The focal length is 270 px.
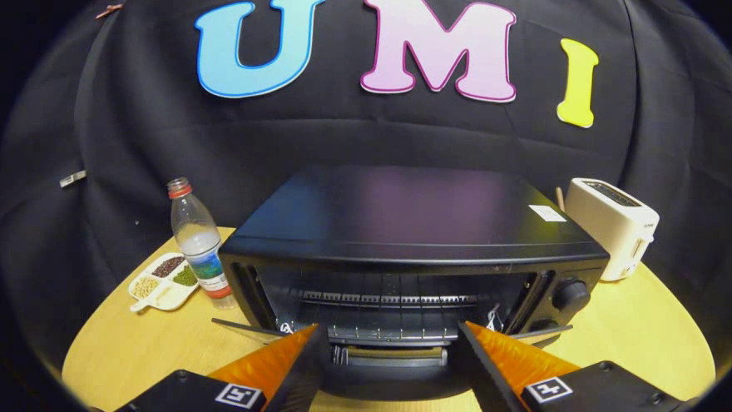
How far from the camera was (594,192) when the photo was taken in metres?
0.39

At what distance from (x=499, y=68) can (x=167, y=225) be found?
1.04 meters

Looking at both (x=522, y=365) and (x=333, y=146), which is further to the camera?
(x=333, y=146)

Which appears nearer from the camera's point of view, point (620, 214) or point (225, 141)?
point (620, 214)

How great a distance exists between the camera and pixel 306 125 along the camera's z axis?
0.57m

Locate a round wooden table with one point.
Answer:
(644, 339)

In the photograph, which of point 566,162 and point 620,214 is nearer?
point 620,214

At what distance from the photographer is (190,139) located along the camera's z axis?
58.4 cm

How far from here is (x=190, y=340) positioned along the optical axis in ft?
0.95

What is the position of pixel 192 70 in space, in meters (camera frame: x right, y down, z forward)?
(-0.472, -0.406, 0.498)

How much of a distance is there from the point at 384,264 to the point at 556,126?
64.6 centimetres

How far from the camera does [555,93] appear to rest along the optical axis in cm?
48.6

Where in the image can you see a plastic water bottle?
[196,243]

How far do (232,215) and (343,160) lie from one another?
0.37 m

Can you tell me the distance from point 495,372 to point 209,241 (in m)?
0.37

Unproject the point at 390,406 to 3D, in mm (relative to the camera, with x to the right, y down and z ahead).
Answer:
(18, 253, 212)

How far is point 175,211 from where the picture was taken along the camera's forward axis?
0.30 meters

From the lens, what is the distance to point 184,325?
12.51 inches

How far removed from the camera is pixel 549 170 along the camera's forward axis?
581 millimetres
